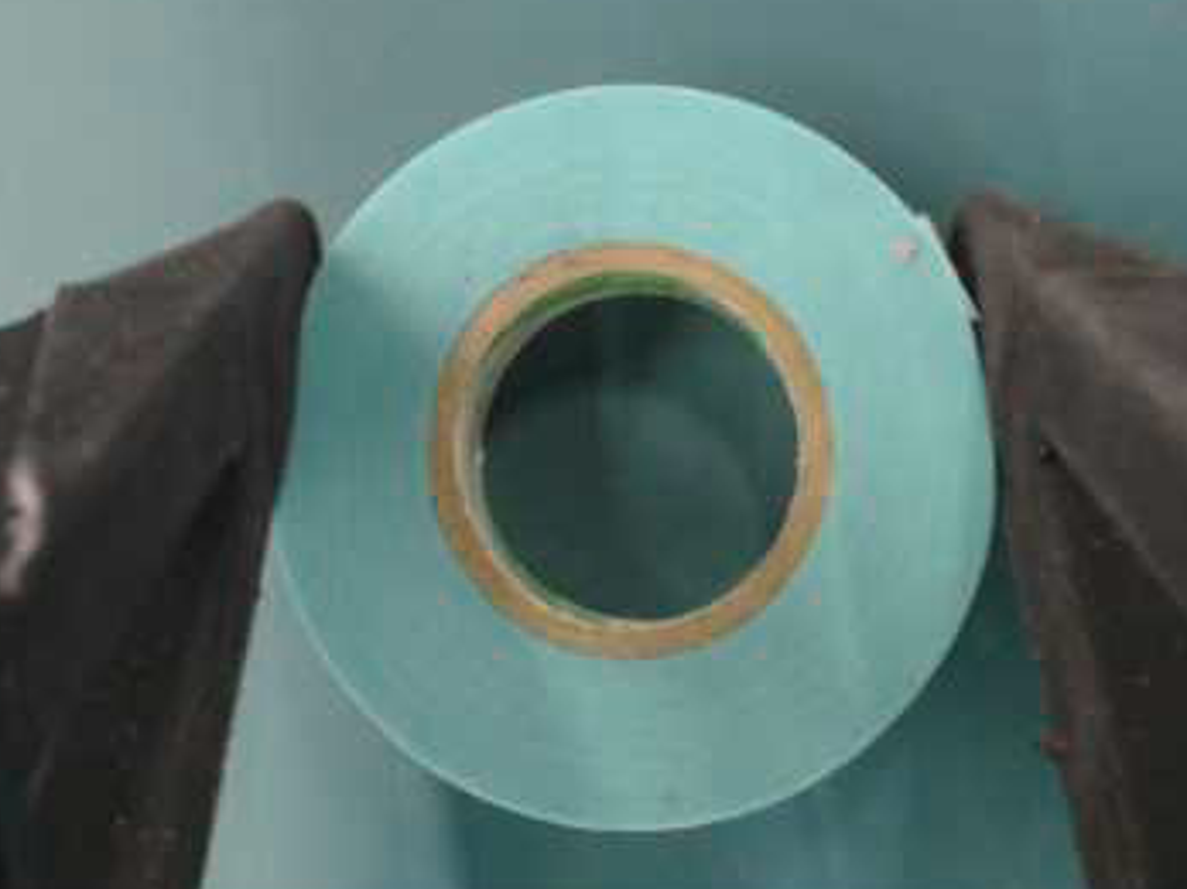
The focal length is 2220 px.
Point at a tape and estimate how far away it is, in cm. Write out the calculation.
Location: (559, 712)
Opposite edges: (591, 824), (695, 93)
Apparent size = √((695 - 591)² + (824 - 93)²) = 738 px
True size ≈ 5.2 cm
Depth = focal length · true size / apparent size = 2220 · 5.2 / 738 = 15.6 cm
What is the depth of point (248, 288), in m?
0.134
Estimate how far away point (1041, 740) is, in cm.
16.5
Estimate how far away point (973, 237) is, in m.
0.154
